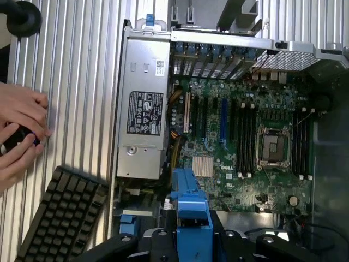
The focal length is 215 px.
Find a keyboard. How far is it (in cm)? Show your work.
Position in the image: (62, 215)
Edges: (36, 212), (89, 236)
Apparent span = √((89 - 36)² + (236 - 212)²) = 58 px
Physical span ≈ 11.9 cm
Distance = focal length · physical span / apparent span = 215 · 11.9 / 58 = 44.1 cm
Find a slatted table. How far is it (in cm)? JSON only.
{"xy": [82, 82], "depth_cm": 48.0}
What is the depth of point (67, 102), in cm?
48.1
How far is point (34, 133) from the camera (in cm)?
43.4
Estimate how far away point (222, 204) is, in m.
0.464
